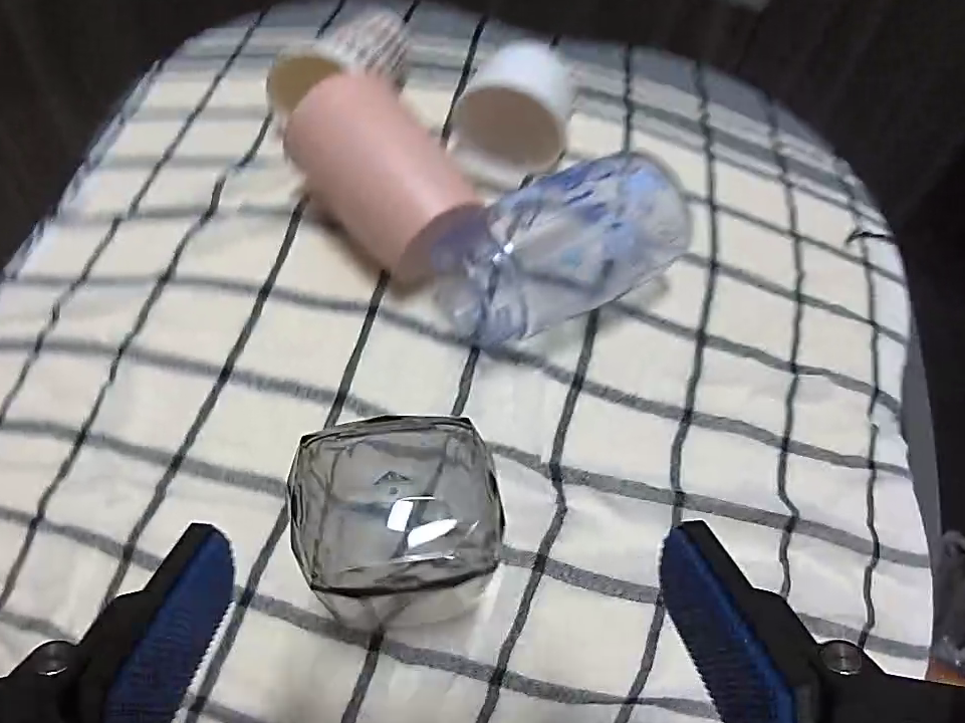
will need to grip the pink cup at (373,166), how wide is it
Use a full sentence.

The real width of the pink cup at (373,166) is roughly 0.066 m.

Find the depth of the white cup at (512,116). Use a full sentence.

The range from the camera to the white cup at (512,116) is 0.333 m.

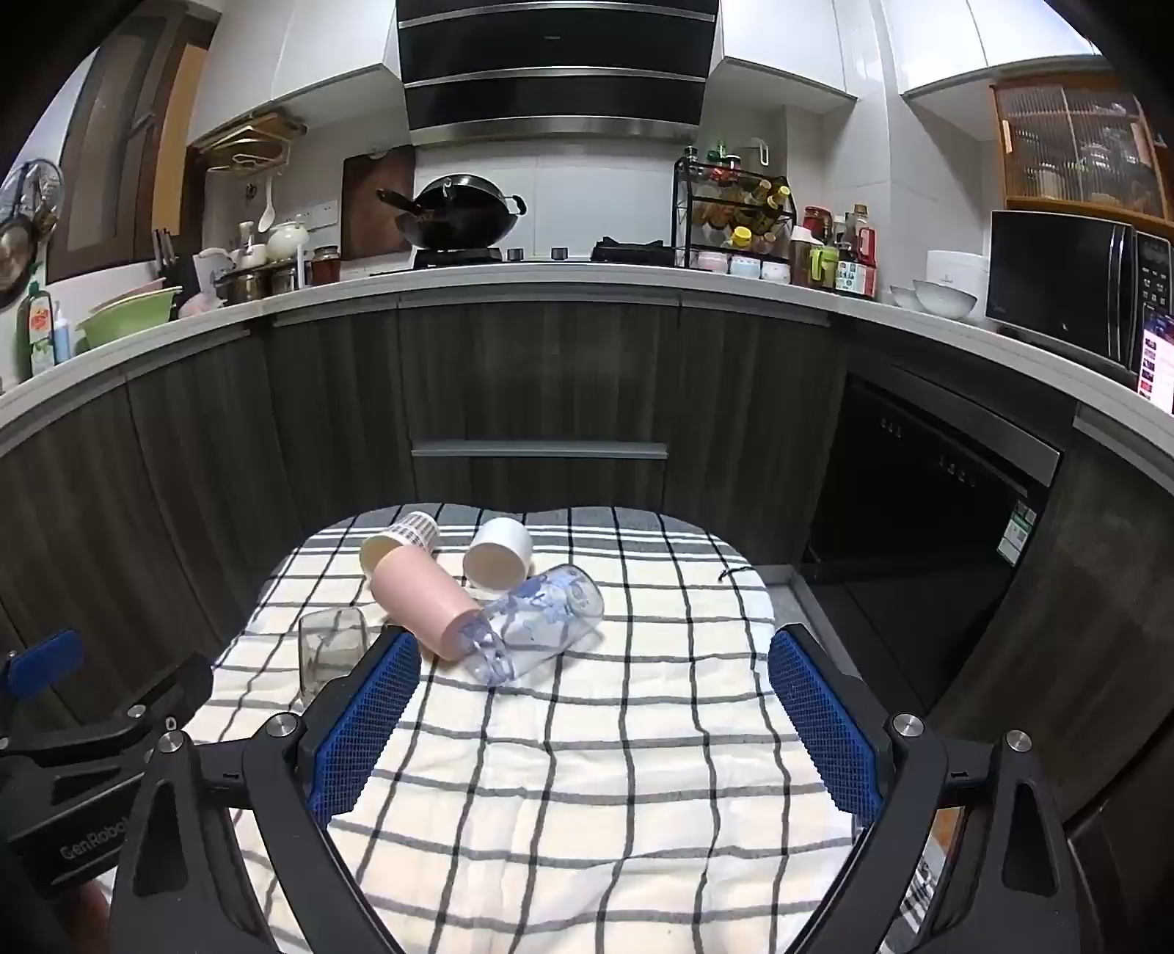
will need to grip the white paper cup at (495,558), how wide is it
Use a full sentence.

The real width of the white paper cup at (495,558) is roughly 0.063 m.

Find the depth of the pink cup at (417,594). Use a full sentence.

The range from the camera to the pink cup at (417,594) is 0.376 m.

